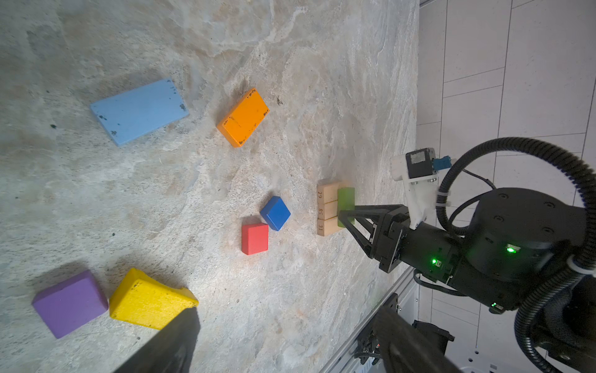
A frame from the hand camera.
From the gripper's fingertips, which is farther away: the purple cube at <71, 302> or the green brick at <346, 193>?
Answer: green brick
Which is the farther of the yellow brick at <146, 303> and the blue cube at <274, 213> from the gripper's fingertips?
Answer: blue cube
